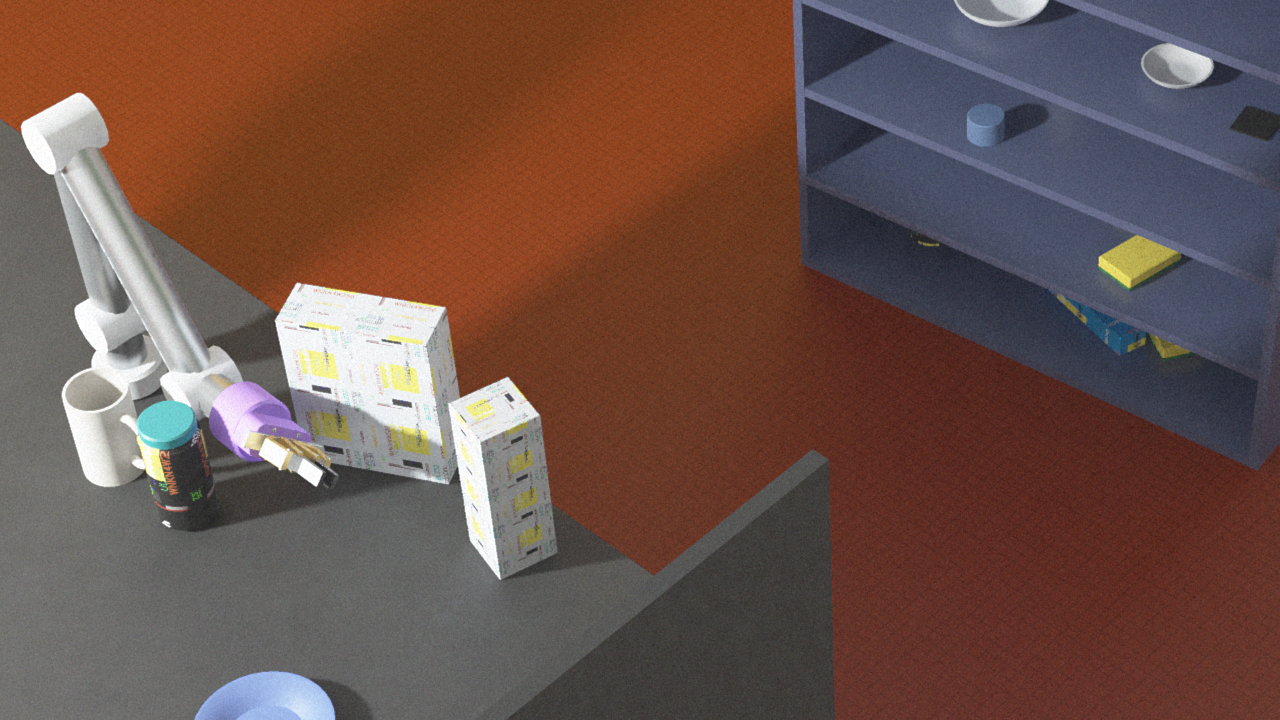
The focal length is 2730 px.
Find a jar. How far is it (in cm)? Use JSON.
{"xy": [177, 465], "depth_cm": 283.3}
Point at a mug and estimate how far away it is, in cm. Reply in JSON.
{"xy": [104, 425], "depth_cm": 290.0}
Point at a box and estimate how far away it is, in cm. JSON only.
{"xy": [372, 380], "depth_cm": 285.2}
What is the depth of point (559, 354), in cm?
432.5
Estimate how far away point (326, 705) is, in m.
2.698
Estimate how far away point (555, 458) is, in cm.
415.8
